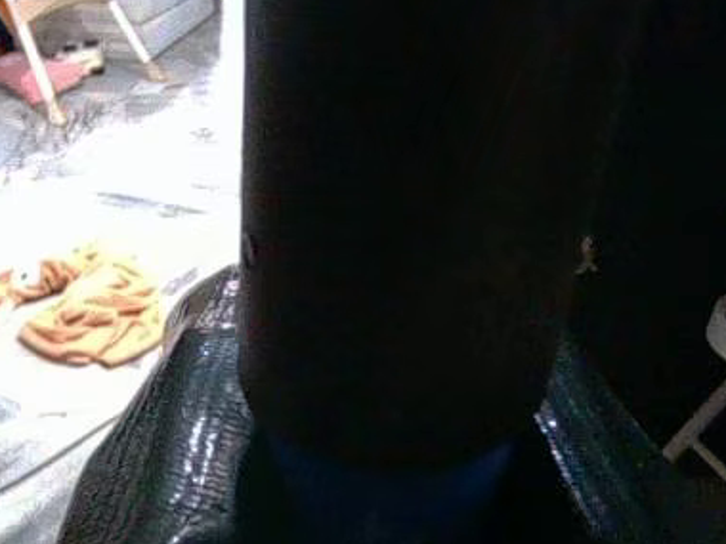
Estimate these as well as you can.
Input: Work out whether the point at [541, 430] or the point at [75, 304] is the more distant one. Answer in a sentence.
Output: For the point at [541, 430] versus the point at [75, 304], the deeper object is the point at [75, 304].
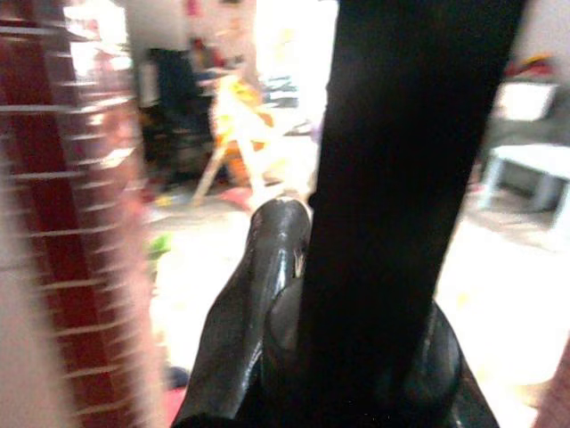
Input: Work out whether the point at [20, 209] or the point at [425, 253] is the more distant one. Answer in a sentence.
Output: For the point at [20, 209] versus the point at [425, 253], the deeper object is the point at [20, 209].
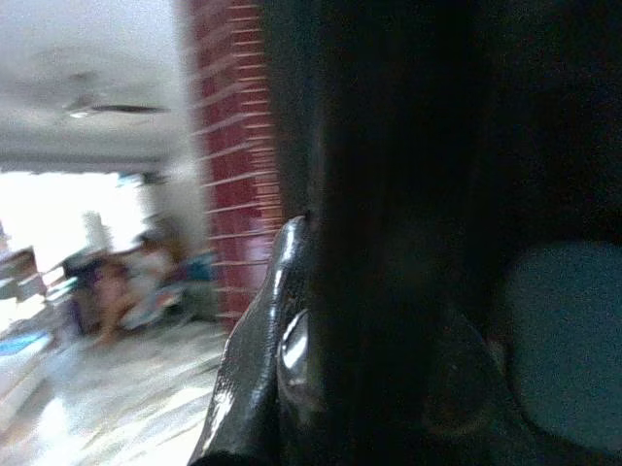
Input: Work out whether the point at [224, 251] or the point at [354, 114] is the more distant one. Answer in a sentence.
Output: For the point at [224, 251] versus the point at [354, 114], the deeper object is the point at [224, 251].
